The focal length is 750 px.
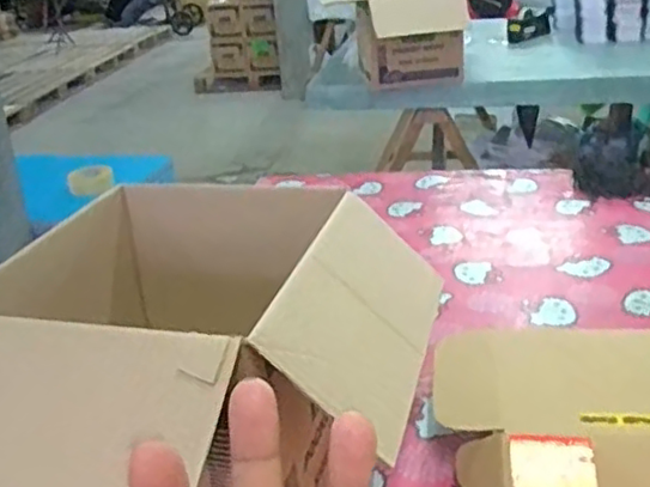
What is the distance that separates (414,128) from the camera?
2609mm

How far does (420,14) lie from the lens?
236.7 cm

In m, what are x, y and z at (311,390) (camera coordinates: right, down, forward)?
(-0.010, 0.107, 0.563)

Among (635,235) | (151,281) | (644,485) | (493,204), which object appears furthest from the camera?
(493,204)

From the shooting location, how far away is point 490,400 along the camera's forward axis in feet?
2.711

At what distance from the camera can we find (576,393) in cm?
81.7

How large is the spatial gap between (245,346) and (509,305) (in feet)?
2.243

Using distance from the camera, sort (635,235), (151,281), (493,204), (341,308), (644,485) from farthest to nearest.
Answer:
(493,204), (635,235), (151,281), (644,485), (341,308)

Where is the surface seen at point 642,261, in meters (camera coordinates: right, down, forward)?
(0.511, 0.027, 1.236)

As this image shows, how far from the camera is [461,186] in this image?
1595 mm

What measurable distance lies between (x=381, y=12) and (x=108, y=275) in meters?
1.717

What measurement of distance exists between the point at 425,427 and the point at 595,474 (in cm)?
21.7

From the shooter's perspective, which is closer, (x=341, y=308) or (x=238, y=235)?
(x=341, y=308)

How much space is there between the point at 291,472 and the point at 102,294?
0.337 m

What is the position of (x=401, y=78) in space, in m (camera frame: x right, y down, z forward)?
(0.252, -0.547, 2.454)

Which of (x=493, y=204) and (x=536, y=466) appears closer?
(x=536, y=466)

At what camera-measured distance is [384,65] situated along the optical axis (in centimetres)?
239.1

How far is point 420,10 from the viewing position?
7.746 ft

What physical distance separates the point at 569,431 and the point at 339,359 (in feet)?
0.996

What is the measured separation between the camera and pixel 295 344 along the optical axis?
1.907ft

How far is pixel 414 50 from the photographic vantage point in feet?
7.928

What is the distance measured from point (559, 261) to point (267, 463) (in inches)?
42.73

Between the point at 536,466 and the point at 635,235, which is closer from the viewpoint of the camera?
the point at 536,466
